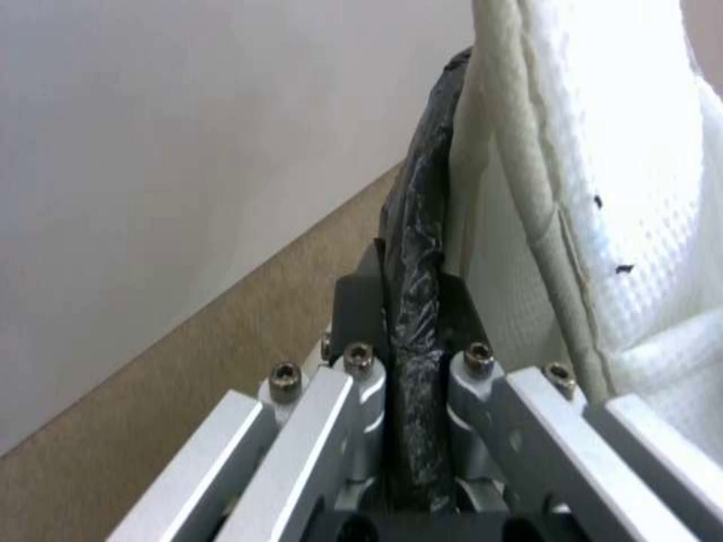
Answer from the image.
Could you check if the spot at (10, 373) is closer to the camera than 0.6 meters? (yes/no)
Answer: yes
does the spot at (593, 458) sit further than 0.1 meters away from the lens
(yes/no)
Answer: no
Camera-to-spot at (37, 225) range?
Answer: about 0.287 meters
Between the spot at (85, 274) and the spot at (258, 492), which is at greater depth?
Answer: the spot at (85, 274)
